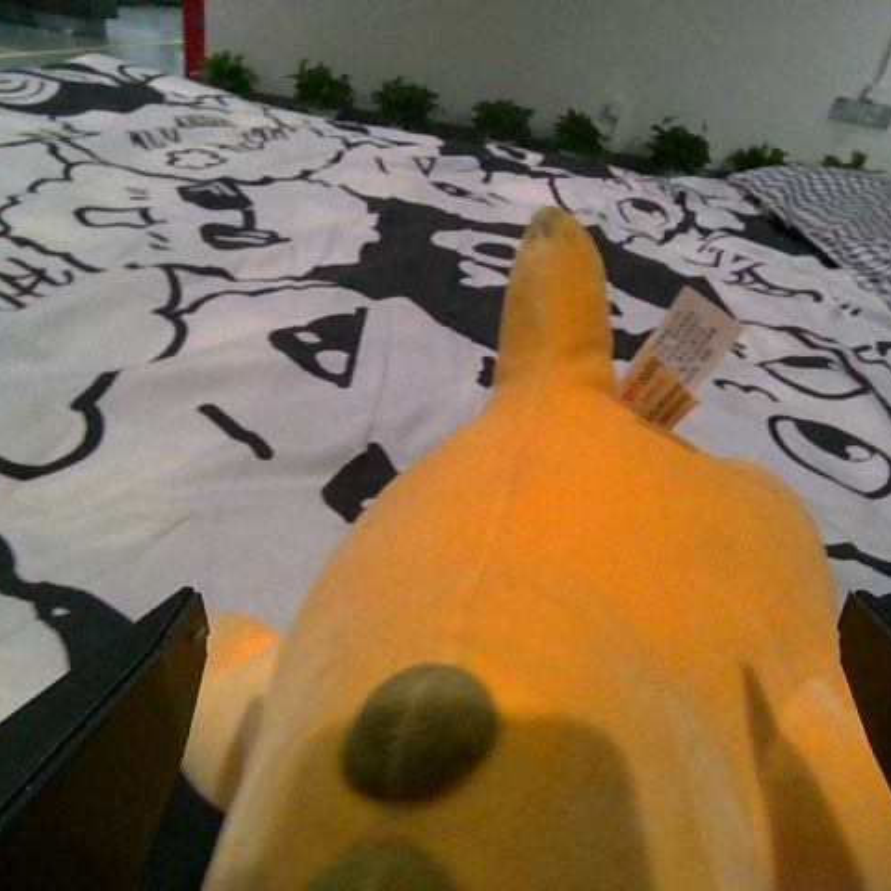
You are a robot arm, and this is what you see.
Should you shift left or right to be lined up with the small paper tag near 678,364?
Right, that's it.
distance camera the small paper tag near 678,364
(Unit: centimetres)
The small paper tag near 678,364 sits about 21.0 cm away.
